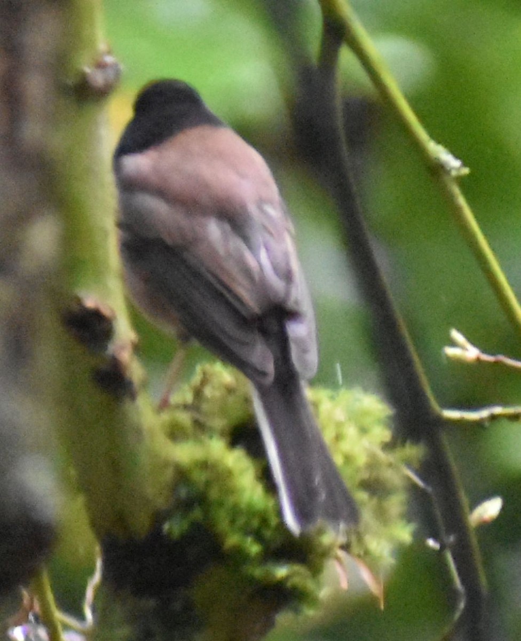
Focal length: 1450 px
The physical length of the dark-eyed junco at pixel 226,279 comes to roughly 140 mm.
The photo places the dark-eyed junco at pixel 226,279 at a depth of 413 mm.
